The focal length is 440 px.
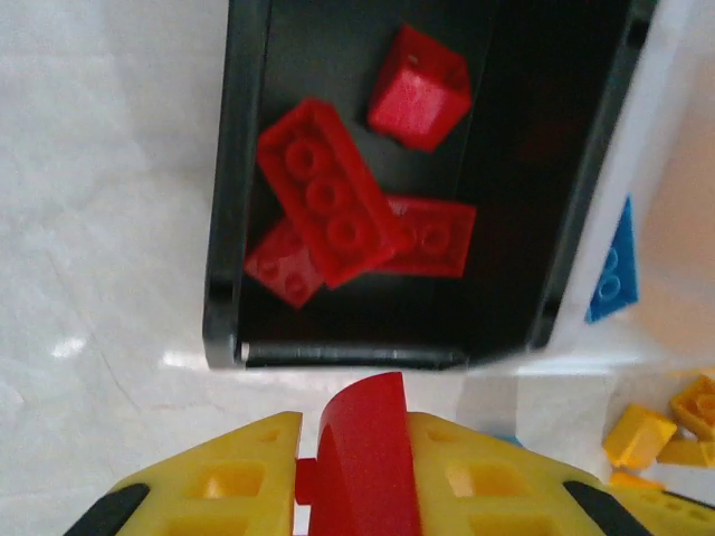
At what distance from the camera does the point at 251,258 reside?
0.594 ft

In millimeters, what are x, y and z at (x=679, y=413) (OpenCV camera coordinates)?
(229, 101, 302)

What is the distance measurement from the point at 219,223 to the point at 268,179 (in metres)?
0.06

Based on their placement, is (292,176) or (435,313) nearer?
(292,176)

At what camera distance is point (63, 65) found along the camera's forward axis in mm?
163

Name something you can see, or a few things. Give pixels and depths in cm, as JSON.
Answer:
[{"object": "black plastic bin", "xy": [225, 223], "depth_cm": 11.8}, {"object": "small red plastic lego", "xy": [362, 429], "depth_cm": 7.8}]

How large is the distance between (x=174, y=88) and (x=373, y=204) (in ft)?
0.30

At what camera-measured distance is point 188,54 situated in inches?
6.74

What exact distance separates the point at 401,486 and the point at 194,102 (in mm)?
167

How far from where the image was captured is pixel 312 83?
0.18 m

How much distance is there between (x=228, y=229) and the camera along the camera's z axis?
0.12 meters

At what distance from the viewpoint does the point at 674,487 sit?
0.34m

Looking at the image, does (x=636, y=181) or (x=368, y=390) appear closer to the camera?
(x=368, y=390)

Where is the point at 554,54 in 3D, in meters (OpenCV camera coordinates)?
(0.073, -0.077, 0.155)

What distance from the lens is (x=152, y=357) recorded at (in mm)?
209

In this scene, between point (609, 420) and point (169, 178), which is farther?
point (609, 420)

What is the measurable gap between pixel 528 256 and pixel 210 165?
0.13 meters

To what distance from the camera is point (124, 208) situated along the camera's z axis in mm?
185
